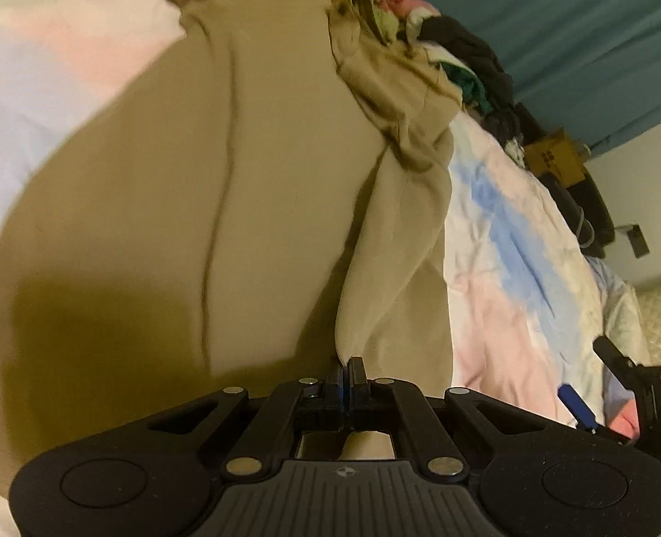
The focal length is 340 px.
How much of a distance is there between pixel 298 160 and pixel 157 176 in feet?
0.354

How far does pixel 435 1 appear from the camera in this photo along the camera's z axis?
111.9cm

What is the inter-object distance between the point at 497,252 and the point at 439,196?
181 mm

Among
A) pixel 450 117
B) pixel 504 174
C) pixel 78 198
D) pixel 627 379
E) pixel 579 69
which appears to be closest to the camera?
pixel 78 198

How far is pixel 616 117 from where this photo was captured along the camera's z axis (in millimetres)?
1302

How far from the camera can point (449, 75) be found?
1024 mm

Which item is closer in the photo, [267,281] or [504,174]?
[267,281]

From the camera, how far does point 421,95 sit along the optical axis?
45.0 centimetres

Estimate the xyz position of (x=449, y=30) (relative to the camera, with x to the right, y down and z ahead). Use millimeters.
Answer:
(397, -836, 925)

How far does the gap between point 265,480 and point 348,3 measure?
54.0 centimetres

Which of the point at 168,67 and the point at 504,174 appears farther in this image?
the point at 504,174

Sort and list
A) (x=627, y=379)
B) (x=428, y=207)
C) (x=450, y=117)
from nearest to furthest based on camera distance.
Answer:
1. (x=627, y=379)
2. (x=428, y=207)
3. (x=450, y=117)

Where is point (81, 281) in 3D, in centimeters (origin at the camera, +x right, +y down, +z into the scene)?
(-13.2, 0.5, 14.6)

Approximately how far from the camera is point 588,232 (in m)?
1.204

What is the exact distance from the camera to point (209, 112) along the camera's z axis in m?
0.222

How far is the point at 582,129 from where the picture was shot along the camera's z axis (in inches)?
57.53

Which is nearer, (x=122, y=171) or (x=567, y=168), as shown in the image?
(x=122, y=171)

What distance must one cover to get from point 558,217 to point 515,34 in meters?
1.108

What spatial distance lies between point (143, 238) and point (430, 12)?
130.7 centimetres

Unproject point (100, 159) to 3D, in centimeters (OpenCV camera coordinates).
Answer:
(-14.4, -6.9, 17.0)

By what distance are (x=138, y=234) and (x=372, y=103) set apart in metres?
0.292

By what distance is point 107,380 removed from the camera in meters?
0.138

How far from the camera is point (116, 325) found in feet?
0.495
